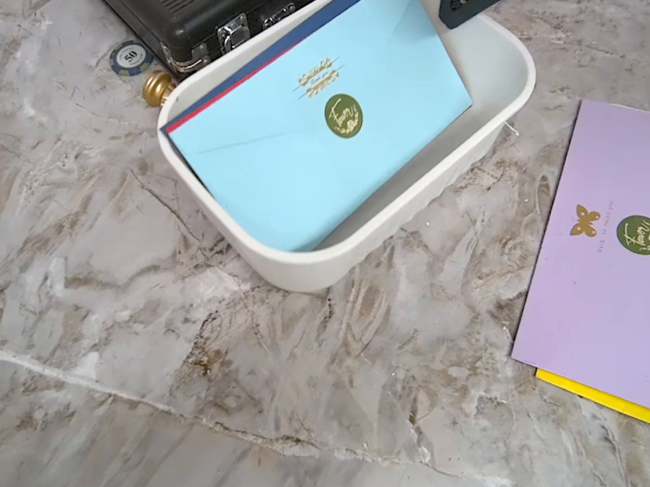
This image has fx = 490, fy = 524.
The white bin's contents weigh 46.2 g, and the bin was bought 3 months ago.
Input: Give the depth of the lilac envelope at pixel (634, 276) relative to the camera. Answer in mm. Answer in JSON.
Output: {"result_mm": 343}
Input: Along the viewing direction, how far away is the box at pixel (313, 270)? Answer in mm. Answer in JSON.
Output: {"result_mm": 304}
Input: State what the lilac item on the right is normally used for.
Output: Holding a letter, card or money
Input: How far is the surface at (356, 414) to the table at pixel (107, 414)? Answer in mm. Answer in JSON.
Output: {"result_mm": 158}
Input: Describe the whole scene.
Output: A white plastic bin holding a light blue envelope, with red and dark blue ones behind it, stands on a grey and brown marble-patterned surface. A lilac envelope lies on the right with a yellow edge showing under it. A black case with metal latches, a chip marked 50 and a small gold-coloured object are at the top left.
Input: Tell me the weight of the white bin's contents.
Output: The white bin's contents weigh 46.2 g.
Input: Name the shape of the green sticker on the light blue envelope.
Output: Round
